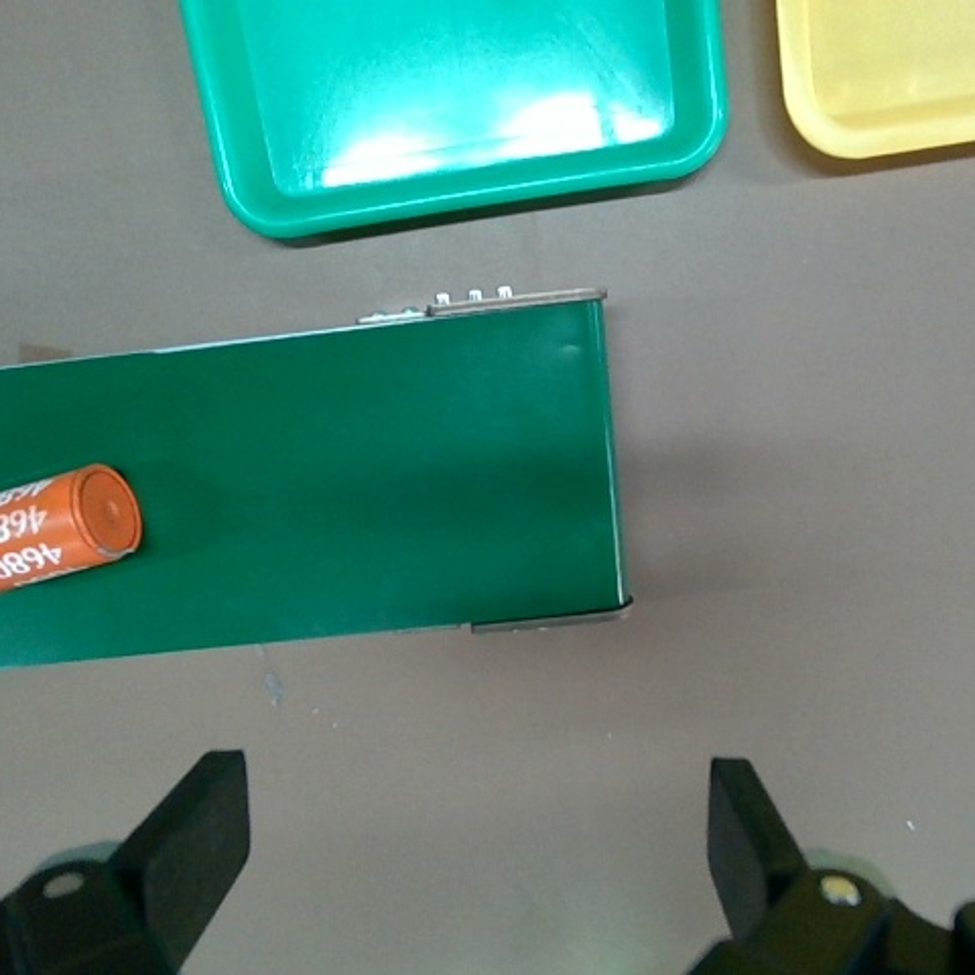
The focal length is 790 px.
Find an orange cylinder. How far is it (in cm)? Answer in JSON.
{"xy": [41, 529], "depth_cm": 33.9}
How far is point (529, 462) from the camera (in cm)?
37.2
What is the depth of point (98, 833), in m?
0.506
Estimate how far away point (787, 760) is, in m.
0.488
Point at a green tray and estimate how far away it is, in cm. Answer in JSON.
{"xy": [391, 110], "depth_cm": 40.1}
